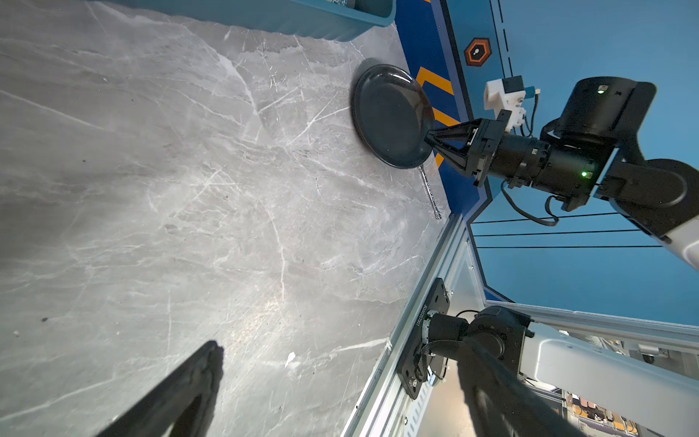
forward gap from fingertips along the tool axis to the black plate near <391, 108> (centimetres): 37
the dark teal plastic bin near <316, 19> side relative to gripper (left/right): left
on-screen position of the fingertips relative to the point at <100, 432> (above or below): above
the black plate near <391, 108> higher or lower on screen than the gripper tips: higher
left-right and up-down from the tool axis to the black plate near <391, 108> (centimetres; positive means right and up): (+9, +5)
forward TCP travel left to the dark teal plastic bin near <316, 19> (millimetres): 227
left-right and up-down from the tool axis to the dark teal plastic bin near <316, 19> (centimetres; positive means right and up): (-2, +14)
